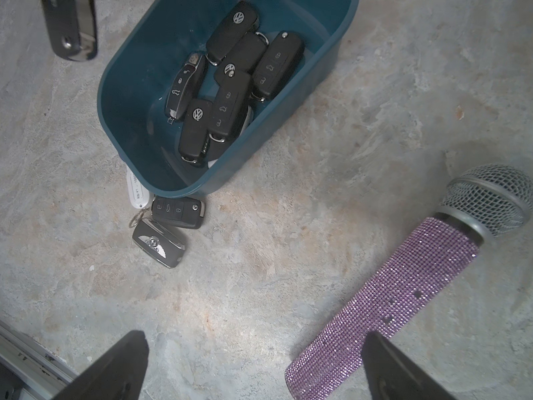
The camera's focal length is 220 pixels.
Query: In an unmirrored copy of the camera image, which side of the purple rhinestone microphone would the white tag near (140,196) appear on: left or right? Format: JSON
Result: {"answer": "left"}
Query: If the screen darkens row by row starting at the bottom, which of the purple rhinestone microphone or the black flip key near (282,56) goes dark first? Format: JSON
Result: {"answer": "the purple rhinestone microphone"}
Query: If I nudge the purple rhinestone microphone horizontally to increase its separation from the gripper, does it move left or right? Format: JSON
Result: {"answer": "right"}
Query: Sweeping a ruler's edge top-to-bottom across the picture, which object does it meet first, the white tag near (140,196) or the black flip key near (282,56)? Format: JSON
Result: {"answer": "the black flip key"}
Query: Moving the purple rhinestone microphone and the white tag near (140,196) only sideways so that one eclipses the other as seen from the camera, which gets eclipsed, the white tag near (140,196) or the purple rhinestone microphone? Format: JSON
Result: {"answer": "the white tag"}
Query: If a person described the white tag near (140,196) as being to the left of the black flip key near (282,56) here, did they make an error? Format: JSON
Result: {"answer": "no"}
